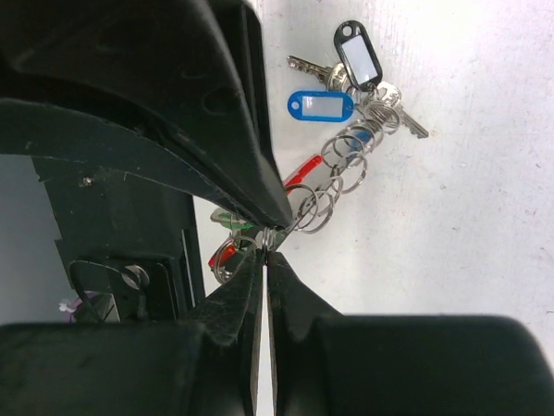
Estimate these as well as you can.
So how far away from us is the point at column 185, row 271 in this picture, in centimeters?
36.6 cm.
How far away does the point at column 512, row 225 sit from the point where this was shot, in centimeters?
28.3 cm.
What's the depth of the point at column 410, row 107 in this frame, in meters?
0.260 m.
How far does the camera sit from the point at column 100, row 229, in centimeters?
36.0 cm.
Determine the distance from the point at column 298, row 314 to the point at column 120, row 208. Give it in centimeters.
30.8 cm.
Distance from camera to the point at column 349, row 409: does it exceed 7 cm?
No.
